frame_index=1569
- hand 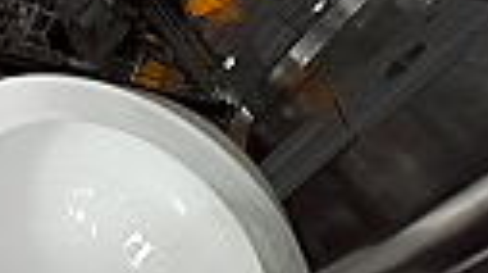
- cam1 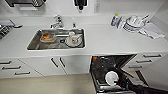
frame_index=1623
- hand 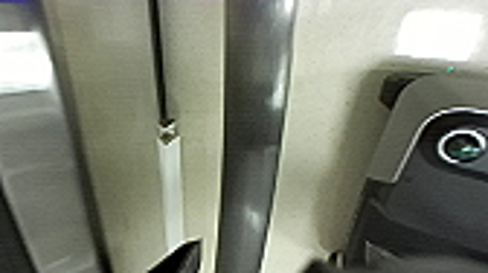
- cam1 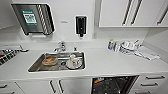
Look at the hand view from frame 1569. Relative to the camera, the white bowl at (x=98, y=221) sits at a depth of 169 mm.
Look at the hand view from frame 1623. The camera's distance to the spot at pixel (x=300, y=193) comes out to 852 mm.
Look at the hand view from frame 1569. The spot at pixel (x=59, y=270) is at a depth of 169 mm.
